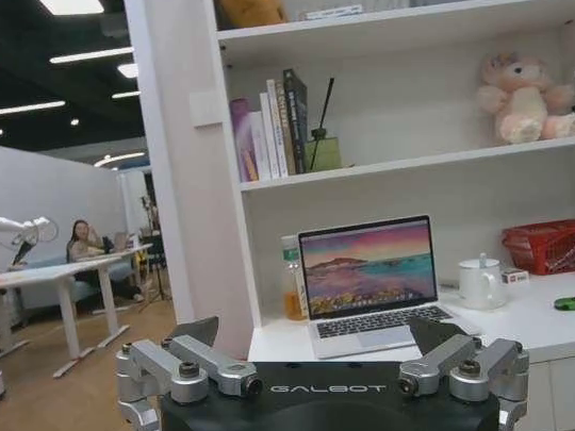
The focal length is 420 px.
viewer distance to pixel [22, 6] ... 5.2 m
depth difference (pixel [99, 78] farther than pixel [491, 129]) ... 5.6 m
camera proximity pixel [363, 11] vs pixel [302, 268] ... Pixel [302, 268]
